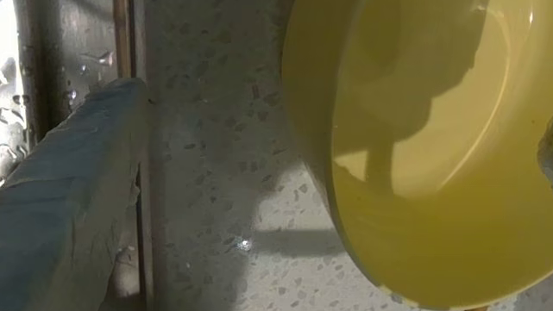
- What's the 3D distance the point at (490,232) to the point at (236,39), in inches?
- Around 4 inches.
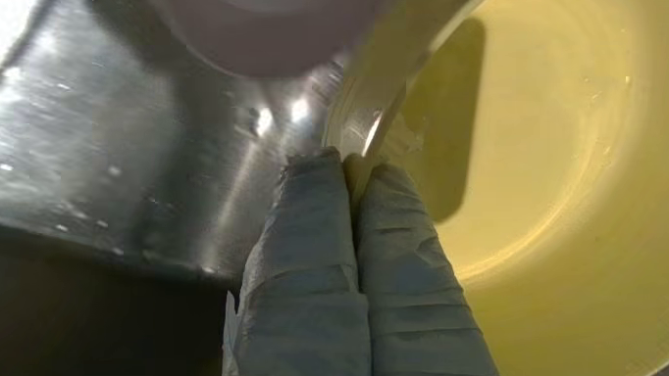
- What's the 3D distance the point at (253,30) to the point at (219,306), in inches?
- Around 7 inches.
